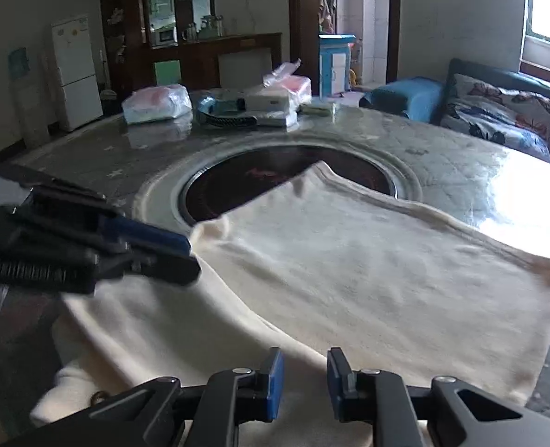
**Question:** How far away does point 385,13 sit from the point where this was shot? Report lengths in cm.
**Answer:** 365.7 cm

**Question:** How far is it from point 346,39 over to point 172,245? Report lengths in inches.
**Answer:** 143.4 in

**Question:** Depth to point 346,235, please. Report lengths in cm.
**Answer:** 28.4 cm

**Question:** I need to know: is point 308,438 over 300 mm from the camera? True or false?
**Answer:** false

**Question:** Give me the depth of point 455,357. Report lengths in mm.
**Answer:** 170 mm

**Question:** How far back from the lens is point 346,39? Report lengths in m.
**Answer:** 3.172 m

